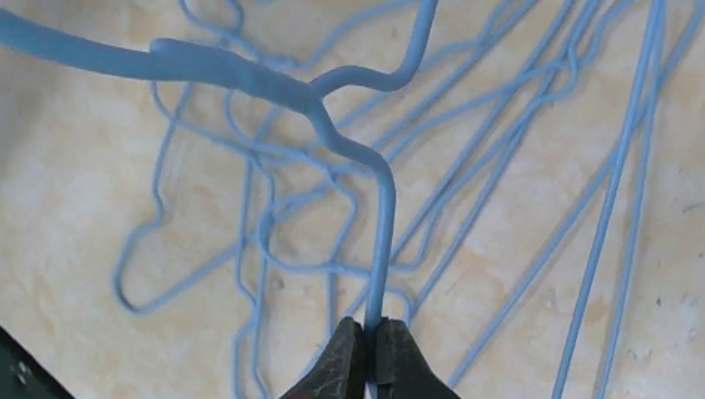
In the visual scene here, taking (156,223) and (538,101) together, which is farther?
(156,223)

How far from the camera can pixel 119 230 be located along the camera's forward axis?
45.9 centimetres

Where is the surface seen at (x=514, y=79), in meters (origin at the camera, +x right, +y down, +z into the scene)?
(0.097, -0.072, 0.383)

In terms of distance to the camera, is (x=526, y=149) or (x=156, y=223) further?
(x=156, y=223)

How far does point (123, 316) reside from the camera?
456mm

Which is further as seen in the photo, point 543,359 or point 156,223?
point 156,223

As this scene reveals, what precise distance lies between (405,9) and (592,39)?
0.377 ft

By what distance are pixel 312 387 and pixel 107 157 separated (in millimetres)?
405

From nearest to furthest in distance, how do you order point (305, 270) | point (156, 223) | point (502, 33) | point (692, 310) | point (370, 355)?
point (370, 355) < point (692, 310) < point (502, 33) < point (305, 270) < point (156, 223)

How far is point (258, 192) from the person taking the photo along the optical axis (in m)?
0.430

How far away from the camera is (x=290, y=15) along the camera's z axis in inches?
16.86

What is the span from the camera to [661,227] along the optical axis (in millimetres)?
358

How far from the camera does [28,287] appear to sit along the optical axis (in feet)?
1.573

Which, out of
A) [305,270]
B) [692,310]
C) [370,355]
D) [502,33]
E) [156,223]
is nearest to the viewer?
[370,355]

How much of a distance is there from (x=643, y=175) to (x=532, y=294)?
0.094 m

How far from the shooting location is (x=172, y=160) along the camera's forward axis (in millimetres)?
449

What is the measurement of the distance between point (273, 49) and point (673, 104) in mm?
249

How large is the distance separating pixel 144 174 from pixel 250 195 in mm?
81

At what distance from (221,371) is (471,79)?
0.252 m

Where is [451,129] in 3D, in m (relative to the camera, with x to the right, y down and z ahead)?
(0.062, -0.043, 0.395)

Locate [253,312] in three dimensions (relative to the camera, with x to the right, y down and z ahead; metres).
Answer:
(-0.065, 0.075, 0.428)

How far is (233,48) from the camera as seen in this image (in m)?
0.439

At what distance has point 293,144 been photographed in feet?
1.392
